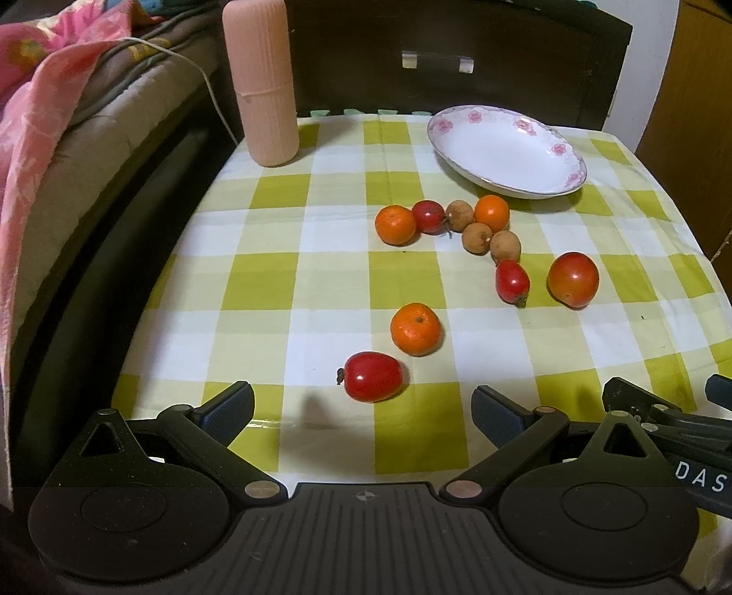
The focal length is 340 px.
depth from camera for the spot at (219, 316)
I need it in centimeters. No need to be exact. 23 cm
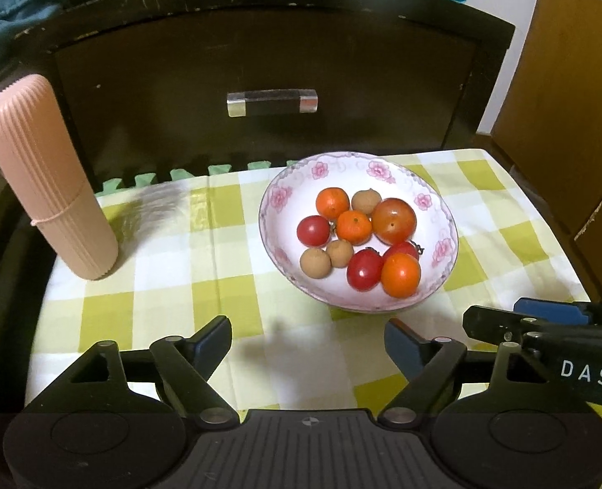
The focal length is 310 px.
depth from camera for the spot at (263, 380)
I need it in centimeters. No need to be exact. 21 cm
